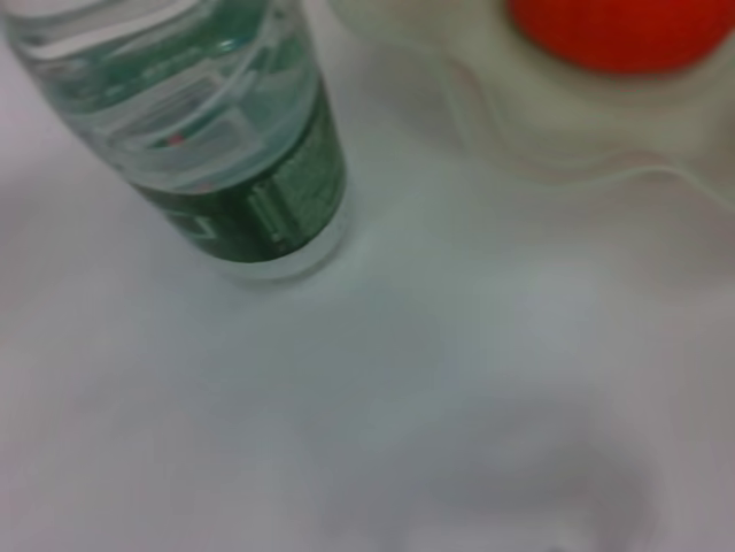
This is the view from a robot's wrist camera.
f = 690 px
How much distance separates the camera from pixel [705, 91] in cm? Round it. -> 25
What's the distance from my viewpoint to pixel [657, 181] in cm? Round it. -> 24
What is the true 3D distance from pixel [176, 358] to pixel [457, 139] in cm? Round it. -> 12
